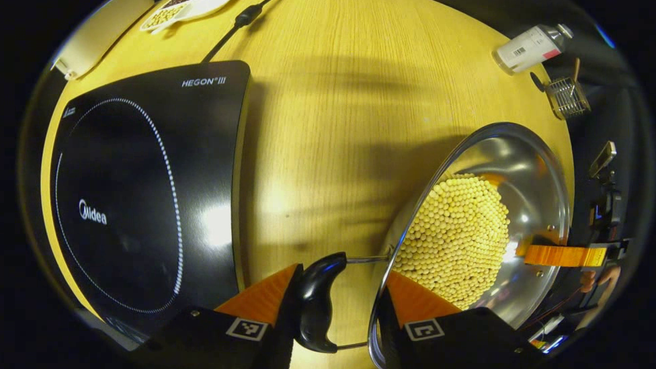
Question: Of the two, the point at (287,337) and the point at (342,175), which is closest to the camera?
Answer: The point at (287,337).

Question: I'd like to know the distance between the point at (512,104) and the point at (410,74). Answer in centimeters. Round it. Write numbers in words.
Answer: Twenty centimetres.

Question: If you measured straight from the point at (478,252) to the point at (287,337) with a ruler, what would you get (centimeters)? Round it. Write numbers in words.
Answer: Twenty-one centimetres.

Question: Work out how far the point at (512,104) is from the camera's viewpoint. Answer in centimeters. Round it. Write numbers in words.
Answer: Twenty-two centimetres.

